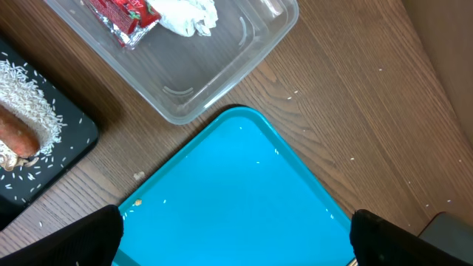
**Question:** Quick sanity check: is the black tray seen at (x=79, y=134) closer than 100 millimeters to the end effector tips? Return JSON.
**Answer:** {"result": false}

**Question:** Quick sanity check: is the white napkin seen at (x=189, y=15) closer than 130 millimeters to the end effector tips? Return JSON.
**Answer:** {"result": false}

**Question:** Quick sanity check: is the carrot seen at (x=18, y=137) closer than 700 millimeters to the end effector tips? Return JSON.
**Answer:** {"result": true}

